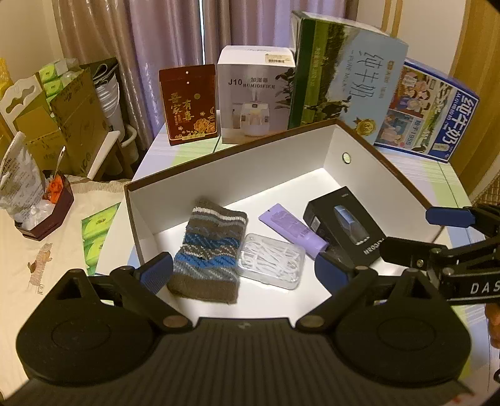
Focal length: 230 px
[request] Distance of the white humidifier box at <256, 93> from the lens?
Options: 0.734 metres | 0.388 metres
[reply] 0.388 metres
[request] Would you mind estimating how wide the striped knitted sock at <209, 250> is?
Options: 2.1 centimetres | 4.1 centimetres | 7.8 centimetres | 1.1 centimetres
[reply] 7.8 centimetres
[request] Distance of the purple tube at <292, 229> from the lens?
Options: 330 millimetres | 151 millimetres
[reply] 330 millimetres
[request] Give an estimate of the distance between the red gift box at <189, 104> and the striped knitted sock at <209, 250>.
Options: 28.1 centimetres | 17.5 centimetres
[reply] 28.1 centimetres
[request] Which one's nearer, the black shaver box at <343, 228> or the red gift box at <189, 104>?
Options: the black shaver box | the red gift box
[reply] the black shaver box
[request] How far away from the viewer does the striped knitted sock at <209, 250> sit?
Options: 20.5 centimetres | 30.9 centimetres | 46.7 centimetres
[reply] 30.9 centimetres
